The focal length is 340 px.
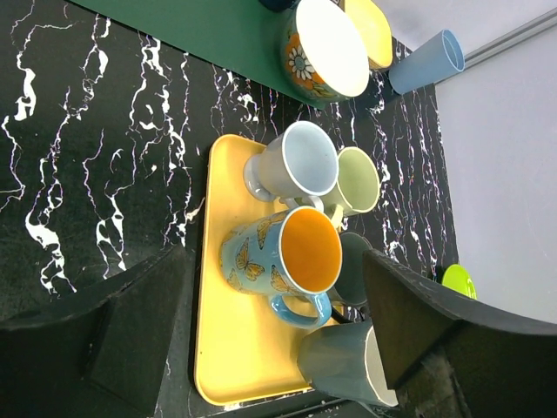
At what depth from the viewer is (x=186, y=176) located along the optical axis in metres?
0.385

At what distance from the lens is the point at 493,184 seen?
0.787 m

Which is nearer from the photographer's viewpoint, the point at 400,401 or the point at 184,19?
the point at 400,401

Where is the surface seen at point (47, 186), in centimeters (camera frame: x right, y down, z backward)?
(-20.7, -2.3, -29.9)

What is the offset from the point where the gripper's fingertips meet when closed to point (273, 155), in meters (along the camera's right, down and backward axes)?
(-0.005, -0.081, -0.220)

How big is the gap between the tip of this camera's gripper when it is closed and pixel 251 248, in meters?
0.186

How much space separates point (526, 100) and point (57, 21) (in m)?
0.890

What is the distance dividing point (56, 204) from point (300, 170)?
0.862ft

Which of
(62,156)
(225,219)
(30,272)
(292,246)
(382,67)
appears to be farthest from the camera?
(382,67)

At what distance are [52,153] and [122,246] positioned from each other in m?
0.105

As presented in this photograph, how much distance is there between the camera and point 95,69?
1.129ft

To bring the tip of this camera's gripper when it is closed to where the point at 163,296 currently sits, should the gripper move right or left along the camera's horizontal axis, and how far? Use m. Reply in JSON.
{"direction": "left", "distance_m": 0.039}

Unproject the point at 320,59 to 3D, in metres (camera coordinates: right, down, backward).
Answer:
(0.059, -0.220, -0.488)

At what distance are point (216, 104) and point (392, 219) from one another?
0.382 m

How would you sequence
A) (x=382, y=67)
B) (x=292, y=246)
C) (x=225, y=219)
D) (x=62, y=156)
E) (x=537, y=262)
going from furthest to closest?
(x=537, y=262) → (x=382, y=67) → (x=225, y=219) → (x=292, y=246) → (x=62, y=156)

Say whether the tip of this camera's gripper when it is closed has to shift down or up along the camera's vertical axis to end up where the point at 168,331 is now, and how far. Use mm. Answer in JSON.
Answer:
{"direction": "down", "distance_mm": 25}

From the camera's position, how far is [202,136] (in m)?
0.409

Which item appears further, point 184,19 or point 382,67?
point 382,67

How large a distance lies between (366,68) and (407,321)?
514 millimetres

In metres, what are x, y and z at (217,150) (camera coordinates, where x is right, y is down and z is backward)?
(-0.076, -0.075, -0.411)

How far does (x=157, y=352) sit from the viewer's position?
0.374 feet

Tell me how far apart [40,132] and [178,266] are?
0.852ft

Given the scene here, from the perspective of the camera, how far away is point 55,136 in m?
0.310

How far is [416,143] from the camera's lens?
29.45 inches

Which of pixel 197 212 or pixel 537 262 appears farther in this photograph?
pixel 537 262

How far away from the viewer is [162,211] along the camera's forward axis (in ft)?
1.182

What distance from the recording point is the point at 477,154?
2.706ft
